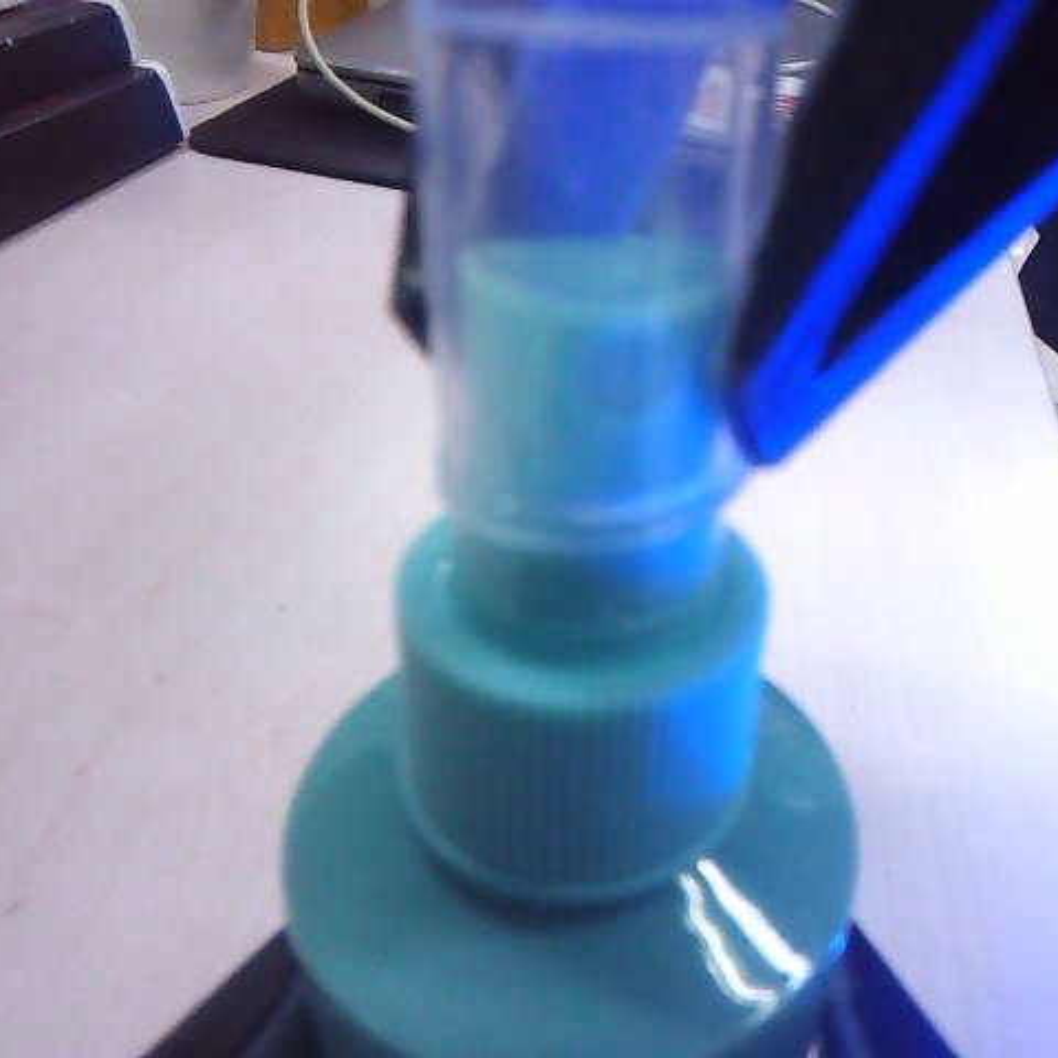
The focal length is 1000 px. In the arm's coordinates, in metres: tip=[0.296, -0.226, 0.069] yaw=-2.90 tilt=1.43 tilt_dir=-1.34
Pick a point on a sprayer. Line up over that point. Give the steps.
Sprayer: pixel (574, 748)
Going straight down, the gripper lands at: (573, 932)
Error right in the image: about 0.001 m
Error up in the image: about -0.008 m (measured in the arm's xy plane; from this camera angle, the point appears above the landing spot)
Image right, in the arm's axes = (cos(yaw), sin(yaw)) = (cos(-2.90), sin(-2.90)) = (-0.971, -0.239)
Image up, in the arm's axes = (-sin(yaw), cos(yaw)) = (0.239, -0.971)
Move = error right * image right + error up * image up = 0.001 * (-0.971, -0.239) + (-0.008) * (0.239, -0.971) = (-0.003, 0.008) m
Target = tip + move = (0.296, -0.226) + (-0.003, 0.008) = (0.293, -0.218) m
Length of the move = sqrt((-0.003)^2 + 0.008^2) = 0.009 m
Already lined up (within 0.02 m)? 0.009 < 0.02, so yes
